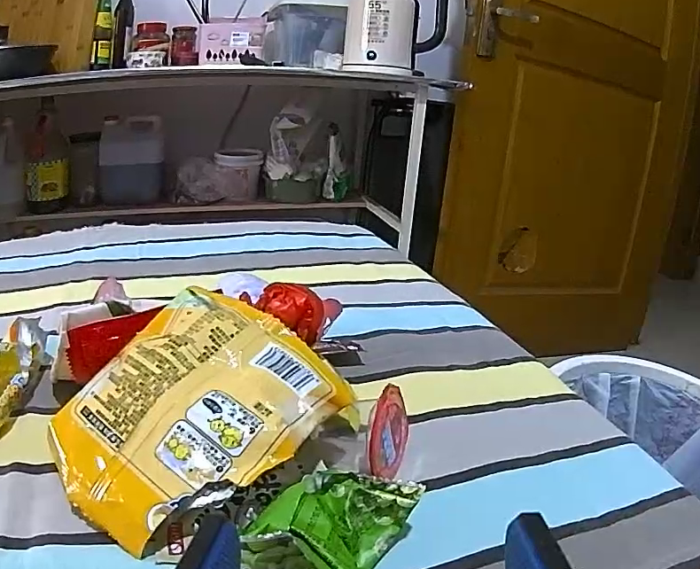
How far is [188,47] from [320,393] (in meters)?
1.245

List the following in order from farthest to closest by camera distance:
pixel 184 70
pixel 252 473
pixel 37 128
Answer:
pixel 37 128
pixel 184 70
pixel 252 473

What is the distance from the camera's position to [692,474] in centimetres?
43.5

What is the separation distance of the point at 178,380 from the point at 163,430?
0.024 meters

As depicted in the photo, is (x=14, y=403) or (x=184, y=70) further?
(x=184, y=70)

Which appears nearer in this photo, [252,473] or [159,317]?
[252,473]

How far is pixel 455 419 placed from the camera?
0.294 metres

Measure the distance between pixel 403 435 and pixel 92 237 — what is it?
1.474ft

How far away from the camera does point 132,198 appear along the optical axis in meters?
1.259

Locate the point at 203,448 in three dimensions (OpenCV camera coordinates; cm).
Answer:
(-5.7, 6.1, 19.7)

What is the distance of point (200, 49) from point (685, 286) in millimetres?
2605

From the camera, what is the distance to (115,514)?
0.607 feet

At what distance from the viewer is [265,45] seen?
1.130 m

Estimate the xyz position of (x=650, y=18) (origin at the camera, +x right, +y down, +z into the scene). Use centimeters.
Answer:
(81.4, -78.9, 123.1)

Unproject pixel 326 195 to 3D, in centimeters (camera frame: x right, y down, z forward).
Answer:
(-6.1, -23.1, 139.5)

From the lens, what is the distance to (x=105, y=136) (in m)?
1.196

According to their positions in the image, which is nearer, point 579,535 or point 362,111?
point 579,535

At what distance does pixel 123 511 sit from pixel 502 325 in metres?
1.354

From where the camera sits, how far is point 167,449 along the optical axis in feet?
0.645

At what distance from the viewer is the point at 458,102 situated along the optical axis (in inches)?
46.81

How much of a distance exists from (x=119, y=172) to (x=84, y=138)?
5.45 inches

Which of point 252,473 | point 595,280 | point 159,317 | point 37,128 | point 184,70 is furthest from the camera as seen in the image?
point 595,280

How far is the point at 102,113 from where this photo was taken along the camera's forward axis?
124.1 cm
